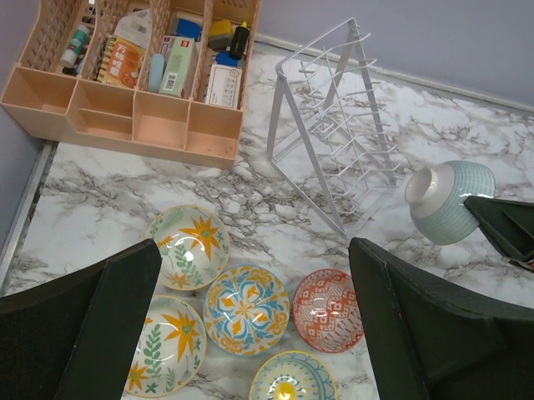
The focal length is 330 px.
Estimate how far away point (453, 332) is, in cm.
6.5
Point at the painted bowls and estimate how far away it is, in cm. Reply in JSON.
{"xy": [246, 309], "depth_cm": 49.2}
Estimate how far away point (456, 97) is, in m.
0.75
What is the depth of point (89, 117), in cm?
50.0
